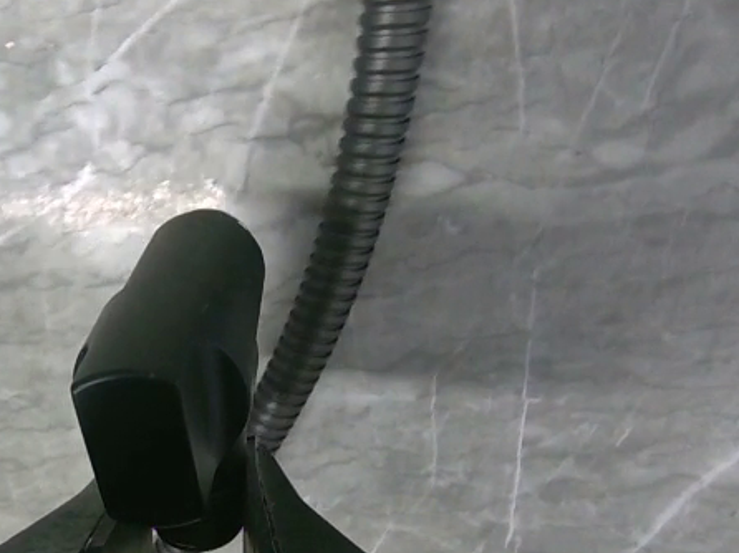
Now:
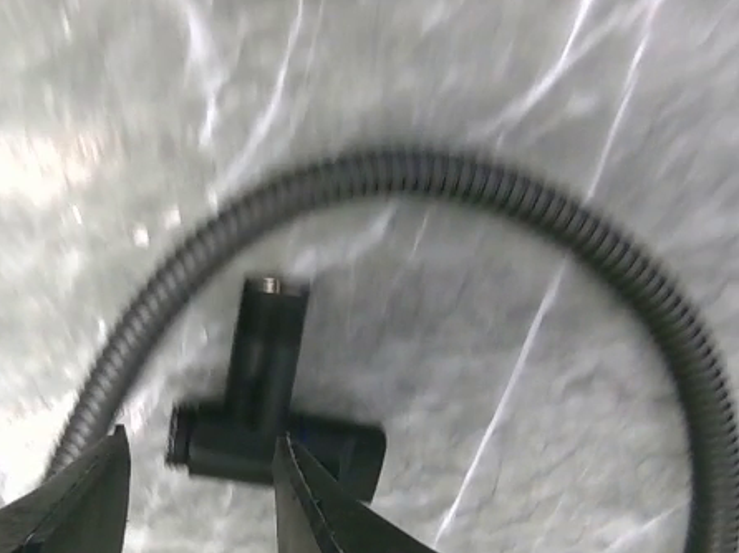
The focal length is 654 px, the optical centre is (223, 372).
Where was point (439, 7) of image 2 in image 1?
out of view
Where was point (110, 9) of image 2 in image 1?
out of view
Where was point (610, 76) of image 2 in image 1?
out of view
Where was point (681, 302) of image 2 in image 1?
out of view
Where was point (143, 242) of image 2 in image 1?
out of view
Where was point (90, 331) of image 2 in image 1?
out of view
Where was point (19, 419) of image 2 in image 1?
out of view
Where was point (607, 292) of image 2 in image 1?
out of view
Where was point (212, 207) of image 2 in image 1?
out of view
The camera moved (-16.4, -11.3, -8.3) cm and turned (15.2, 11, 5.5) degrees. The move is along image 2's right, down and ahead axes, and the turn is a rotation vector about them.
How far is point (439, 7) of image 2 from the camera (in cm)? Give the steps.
In image 1: out of view, so can't triangulate
Depth by eye: about 17.8 cm
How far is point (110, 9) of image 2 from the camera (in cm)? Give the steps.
In image 1: out of view, so can't triangulate
Depth by eye: about 17.5 cm
